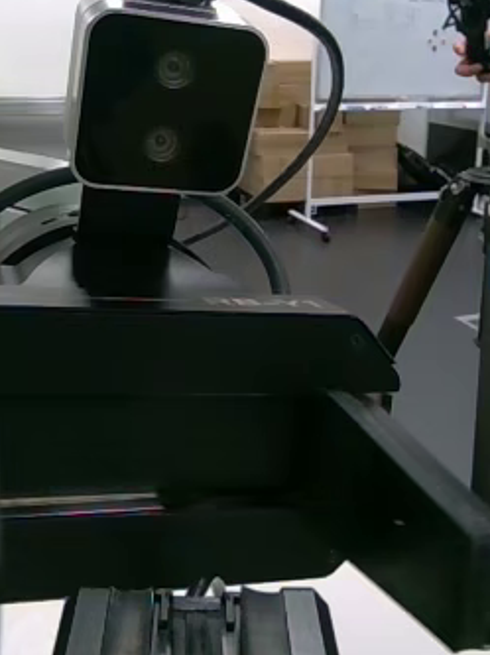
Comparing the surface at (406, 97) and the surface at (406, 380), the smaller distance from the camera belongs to the surface at (406, 380).
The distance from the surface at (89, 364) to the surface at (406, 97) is 4.97 m.
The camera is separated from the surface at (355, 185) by 5.23 m.
